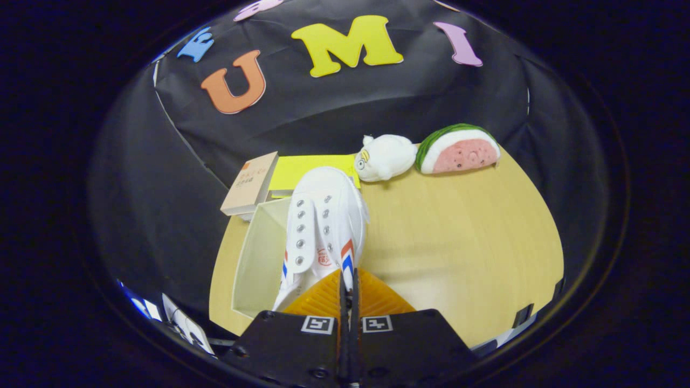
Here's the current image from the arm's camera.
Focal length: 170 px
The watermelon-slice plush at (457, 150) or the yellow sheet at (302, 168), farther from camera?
the yellow sheet
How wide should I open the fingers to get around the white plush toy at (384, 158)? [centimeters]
18.0 cm
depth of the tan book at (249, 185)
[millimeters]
491 mm
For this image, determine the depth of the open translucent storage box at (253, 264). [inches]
11.1 in
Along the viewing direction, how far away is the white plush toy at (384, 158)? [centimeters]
45.8 cm
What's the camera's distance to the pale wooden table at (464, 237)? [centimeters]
33.8 cm
